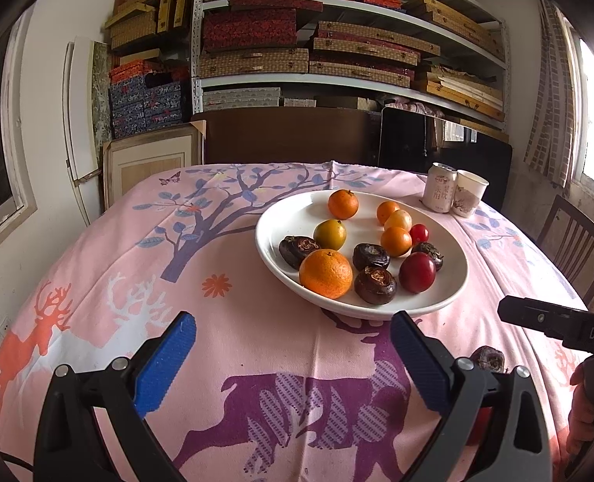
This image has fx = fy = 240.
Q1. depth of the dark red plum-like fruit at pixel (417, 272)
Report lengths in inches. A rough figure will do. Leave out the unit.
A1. 8

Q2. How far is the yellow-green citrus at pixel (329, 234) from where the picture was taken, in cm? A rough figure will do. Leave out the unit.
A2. 26

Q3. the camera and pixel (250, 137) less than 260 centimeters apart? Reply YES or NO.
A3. YES

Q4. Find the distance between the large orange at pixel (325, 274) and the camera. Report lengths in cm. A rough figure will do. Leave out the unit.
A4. 19

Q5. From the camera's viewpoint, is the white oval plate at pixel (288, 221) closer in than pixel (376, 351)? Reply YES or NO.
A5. NO

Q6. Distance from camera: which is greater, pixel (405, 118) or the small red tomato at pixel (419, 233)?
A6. pixel (405, 118)

